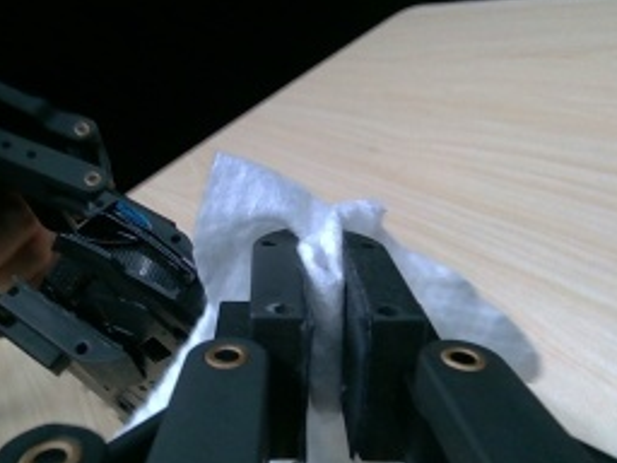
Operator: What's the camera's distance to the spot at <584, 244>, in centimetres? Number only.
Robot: 25.1
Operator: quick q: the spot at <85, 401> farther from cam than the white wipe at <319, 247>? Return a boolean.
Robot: True
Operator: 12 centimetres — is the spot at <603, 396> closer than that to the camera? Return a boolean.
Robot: False
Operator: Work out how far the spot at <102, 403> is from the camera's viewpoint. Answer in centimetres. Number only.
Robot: 28.7
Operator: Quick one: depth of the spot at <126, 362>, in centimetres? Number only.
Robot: 13.2
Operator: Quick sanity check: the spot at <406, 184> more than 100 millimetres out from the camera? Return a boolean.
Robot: True
